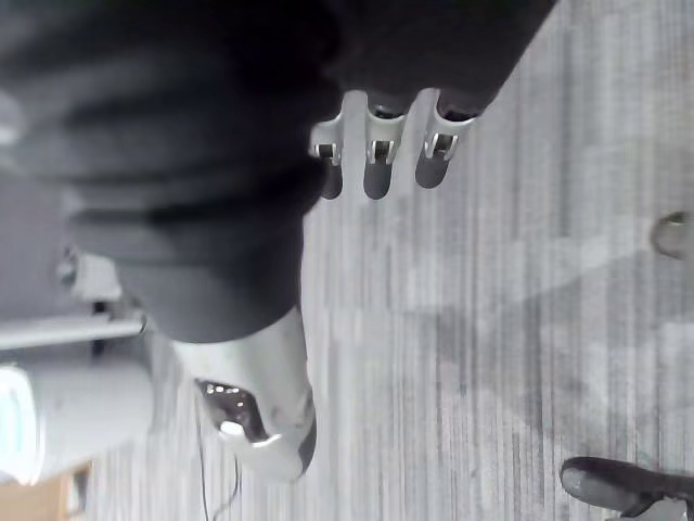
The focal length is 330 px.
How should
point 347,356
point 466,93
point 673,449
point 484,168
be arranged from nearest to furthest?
point 466,93 < point 673,449 < point 484,168 < point 347,356

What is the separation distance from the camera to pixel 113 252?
100 mm

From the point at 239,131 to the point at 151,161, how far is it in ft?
0.085

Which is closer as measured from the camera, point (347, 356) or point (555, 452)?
point (555, 452)

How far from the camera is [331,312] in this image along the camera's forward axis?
0.839 metres

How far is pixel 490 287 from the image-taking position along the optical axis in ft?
2.042

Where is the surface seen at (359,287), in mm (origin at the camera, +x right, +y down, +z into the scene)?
(52, 35, 795)

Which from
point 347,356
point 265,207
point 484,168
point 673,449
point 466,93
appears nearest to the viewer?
point 265,207

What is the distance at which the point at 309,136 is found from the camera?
0.372 feet

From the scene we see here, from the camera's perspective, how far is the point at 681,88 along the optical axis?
484 millimetres

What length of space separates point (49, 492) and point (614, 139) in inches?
71.11

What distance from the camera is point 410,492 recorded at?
680 millimetres

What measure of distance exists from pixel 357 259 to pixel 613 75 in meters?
0.573

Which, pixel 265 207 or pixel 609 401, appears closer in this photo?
pixel 265 207

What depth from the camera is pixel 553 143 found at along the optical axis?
58.0 cm

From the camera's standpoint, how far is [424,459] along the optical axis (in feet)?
2.194

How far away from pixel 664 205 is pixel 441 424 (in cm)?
52.4

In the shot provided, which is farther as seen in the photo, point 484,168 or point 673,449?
point 484,168

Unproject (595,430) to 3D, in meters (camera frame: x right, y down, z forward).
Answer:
(0.410, 0.252, 0.518)

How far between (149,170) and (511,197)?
2.136 ft

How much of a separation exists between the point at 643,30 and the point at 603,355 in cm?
52.9

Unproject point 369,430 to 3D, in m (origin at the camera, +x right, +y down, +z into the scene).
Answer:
(0.071, 0.361, 0.749)

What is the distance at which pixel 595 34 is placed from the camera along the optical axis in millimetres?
553
